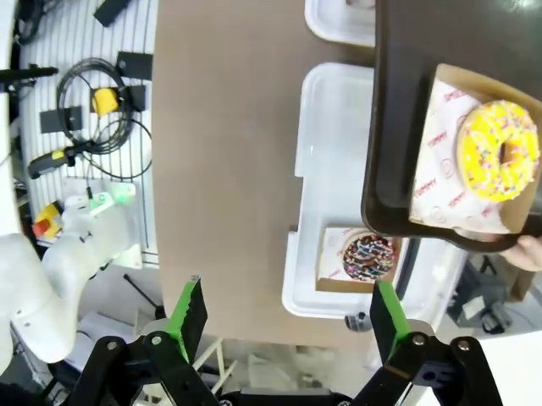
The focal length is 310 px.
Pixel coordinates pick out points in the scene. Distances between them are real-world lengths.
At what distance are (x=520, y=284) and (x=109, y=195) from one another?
1.988 meters

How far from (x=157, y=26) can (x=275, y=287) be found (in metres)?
0.521

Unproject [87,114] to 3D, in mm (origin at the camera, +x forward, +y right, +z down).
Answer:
(622, -440, -228)

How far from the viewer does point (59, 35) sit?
556 millimetres

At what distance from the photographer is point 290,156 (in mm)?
491

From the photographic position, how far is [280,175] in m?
0.504

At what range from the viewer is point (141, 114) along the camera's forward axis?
621mm

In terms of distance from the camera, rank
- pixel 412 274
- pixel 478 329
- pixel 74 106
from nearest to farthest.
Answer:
pixel 412 274, pixel 74 106, pixel 478 329

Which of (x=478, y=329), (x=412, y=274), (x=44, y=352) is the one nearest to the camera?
(x=44, y=352)

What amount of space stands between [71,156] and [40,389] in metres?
3.263

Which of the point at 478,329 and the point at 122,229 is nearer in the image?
the point at 122,229

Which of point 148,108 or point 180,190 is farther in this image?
point 148,108

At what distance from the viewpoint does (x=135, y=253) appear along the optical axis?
74.5 cm

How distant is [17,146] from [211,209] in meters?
0.659

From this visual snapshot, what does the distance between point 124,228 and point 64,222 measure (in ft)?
0.515

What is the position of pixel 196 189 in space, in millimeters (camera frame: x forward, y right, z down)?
(525, -131, -34)

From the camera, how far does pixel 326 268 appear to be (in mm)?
551

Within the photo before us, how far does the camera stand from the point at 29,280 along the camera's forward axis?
0.368 meters

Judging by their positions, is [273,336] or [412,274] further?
[273,336]

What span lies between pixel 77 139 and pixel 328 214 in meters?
0.612

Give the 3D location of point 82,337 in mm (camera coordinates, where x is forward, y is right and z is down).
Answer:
(1575, -1196, 815)

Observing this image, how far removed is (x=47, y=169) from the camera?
0.643m

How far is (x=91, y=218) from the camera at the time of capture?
606 mm
